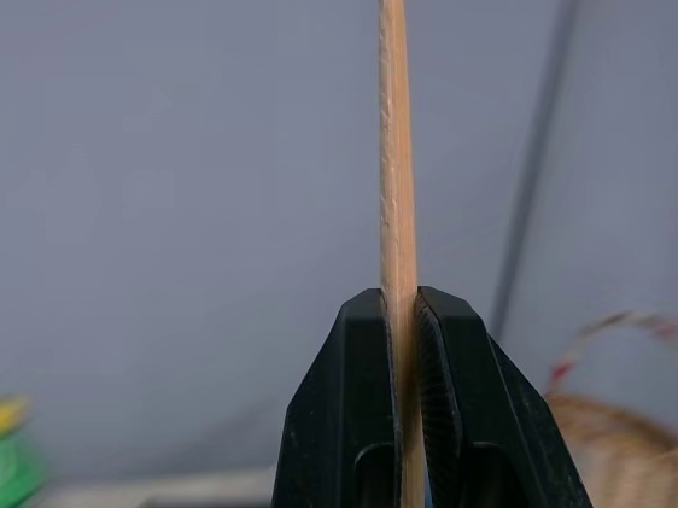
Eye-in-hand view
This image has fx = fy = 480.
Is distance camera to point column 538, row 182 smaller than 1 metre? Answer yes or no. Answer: Yes.
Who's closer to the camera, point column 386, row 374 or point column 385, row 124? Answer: Point column 386, row 374 is closer.
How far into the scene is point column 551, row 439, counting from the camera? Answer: The depth is 0.061 metres.
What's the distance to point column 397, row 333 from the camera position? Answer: Close to 0.089 metres.
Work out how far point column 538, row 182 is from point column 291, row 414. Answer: Somewhere around 0.826 metres.
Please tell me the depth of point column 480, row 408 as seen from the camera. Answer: Roughly 0.063 metres from the viewpoint.
